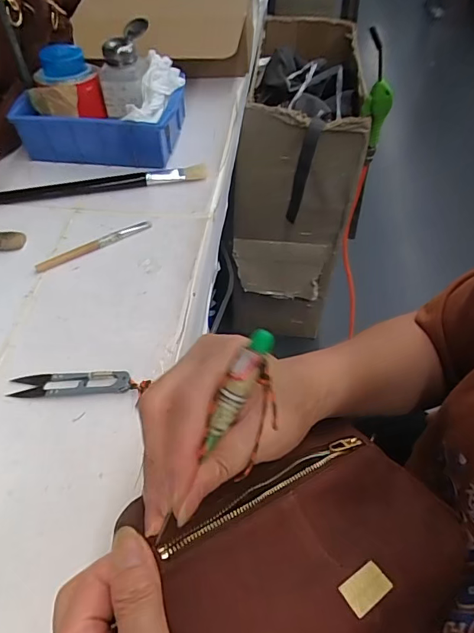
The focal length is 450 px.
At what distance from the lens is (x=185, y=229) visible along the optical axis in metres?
0.493

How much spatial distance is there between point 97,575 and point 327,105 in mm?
943

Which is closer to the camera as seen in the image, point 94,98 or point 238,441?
point 238,441

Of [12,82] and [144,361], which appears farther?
[12,82]

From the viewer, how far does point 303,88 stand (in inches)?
38.38

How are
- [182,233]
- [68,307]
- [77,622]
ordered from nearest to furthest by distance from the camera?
[77,622], [68,307], [182,233]

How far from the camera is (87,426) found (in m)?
0.359

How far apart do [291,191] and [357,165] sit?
0.140m

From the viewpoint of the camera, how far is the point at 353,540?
24.2 cm

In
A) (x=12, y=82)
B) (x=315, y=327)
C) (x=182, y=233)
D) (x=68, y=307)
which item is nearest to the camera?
(x=68, y=307)

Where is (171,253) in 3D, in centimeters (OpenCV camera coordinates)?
(-6.9, -6.7, 47.4)

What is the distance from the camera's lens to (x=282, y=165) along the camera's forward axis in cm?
88.7

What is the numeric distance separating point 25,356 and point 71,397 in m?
0.065

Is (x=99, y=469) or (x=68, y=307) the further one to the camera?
(x=68, y=307)

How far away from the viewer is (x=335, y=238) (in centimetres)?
102.5

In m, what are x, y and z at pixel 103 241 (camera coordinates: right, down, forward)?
(-0.145, -0.081, 0.484)

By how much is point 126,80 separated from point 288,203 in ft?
1.572

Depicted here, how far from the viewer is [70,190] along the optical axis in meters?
0.533

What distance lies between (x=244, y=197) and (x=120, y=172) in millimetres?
445

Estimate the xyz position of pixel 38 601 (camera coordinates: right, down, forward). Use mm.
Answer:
(-126, 181, 284)

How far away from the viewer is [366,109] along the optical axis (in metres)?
0.791

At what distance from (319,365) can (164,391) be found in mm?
123

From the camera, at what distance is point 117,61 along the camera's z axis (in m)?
0.553
